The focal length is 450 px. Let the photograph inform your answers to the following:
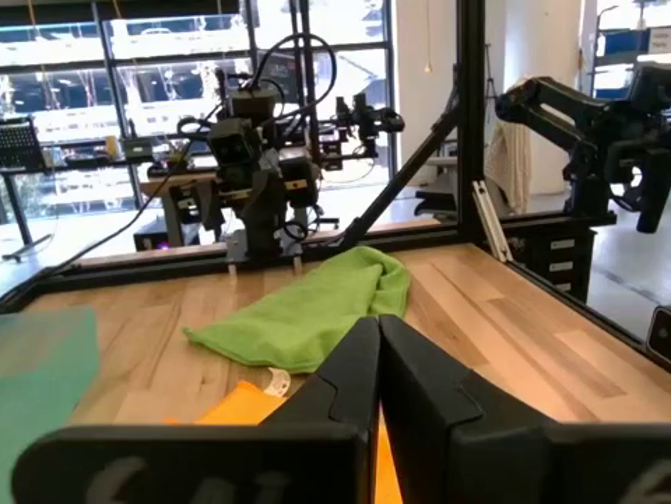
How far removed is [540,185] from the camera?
9.295ft

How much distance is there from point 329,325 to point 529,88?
2.309ft

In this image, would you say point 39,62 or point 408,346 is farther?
point 39,62

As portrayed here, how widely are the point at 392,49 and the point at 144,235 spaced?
2569mm

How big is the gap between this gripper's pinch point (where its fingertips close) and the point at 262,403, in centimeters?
31.7

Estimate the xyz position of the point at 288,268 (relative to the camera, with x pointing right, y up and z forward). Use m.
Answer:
(-0.079, -0.027, 0.758)

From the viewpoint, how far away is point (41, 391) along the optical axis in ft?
1.444

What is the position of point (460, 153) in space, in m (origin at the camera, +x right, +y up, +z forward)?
(0.211, 0.166, 0.766)

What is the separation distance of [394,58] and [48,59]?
2743 millimetres

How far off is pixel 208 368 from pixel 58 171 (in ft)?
11.433

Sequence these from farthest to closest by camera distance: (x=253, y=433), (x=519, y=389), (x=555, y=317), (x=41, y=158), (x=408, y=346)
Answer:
(x=41, y=158)
(x=555, y=317)
(x=519, y=389)
(x=408, y=346)
(x=253, y=433)

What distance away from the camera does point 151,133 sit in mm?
3474

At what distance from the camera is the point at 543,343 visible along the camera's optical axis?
460mm

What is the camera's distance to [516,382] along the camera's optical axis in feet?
1.313

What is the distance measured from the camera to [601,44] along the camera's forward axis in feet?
11.197

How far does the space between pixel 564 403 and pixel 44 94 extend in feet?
14.083

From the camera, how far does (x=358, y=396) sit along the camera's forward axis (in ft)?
0.214

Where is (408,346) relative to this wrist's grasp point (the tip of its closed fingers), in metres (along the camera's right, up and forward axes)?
(0.004, 0.002, -0.024)

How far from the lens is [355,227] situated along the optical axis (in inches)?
32.21

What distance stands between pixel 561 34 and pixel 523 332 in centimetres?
356.0

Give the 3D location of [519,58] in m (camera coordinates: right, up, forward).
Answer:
(1.373, 1.447, 3.386)

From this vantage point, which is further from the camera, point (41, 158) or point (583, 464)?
point (41, 158)

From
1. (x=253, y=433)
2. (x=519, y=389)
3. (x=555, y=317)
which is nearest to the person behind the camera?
(x=253, y=433)

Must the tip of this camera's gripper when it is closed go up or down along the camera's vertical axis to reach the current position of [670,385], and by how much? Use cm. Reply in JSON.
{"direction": "down", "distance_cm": 9.2}

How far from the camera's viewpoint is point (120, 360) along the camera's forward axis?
0.489 meters

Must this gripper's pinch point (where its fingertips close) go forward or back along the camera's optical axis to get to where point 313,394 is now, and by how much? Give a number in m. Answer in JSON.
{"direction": "back", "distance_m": 0.043}

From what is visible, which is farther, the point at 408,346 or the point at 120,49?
the point at 120,49
